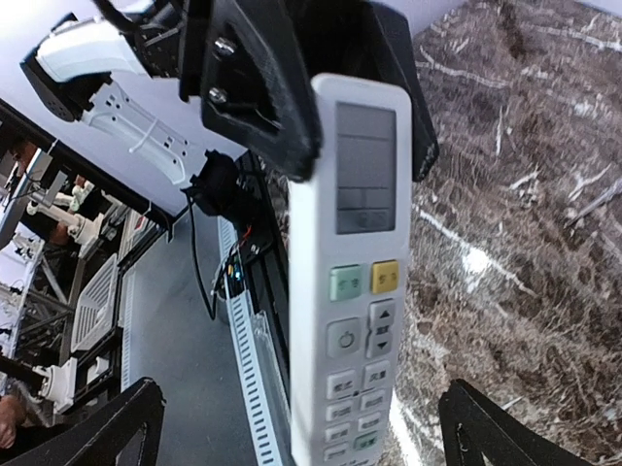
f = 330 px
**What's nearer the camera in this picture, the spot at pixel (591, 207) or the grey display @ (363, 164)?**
The nearer to the camera, of the spot at pixel (591, 207) and the grey display @ (363, 164), is the grey display @ (363, 164).

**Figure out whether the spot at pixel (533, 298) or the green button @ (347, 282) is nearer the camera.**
Depth-wise, of the green button @ (347, 282) and the spot at pixel (533, 298), the nearer is the green button @ (347, 282).

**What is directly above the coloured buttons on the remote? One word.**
Display

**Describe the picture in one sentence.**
A black robot gripper holds a white remote control upright beside a brown marbled surface, with a white and black robot arm and other equipment in the background.

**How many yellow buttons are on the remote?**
one

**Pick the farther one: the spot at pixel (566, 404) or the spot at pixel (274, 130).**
Of the spot at pixel (566, 404) and the spot at pixel (274, 130), the one with the larger depth is the spot at pixel (566, 404).

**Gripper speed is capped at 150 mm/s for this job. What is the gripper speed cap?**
150 mm/s

